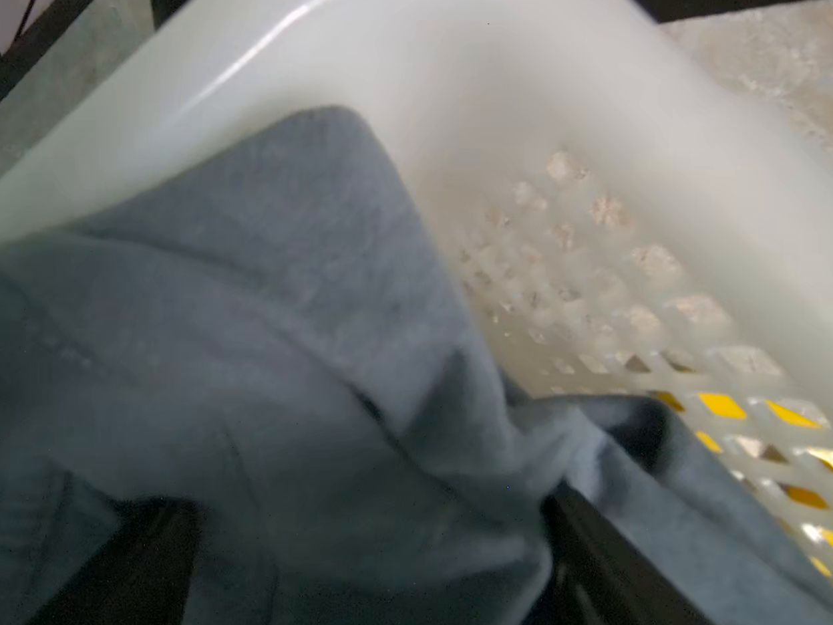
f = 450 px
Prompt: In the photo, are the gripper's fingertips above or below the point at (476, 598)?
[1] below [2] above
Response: 2

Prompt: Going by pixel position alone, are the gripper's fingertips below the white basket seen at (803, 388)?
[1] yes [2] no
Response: 1

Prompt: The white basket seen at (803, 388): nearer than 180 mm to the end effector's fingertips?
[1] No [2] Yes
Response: 2

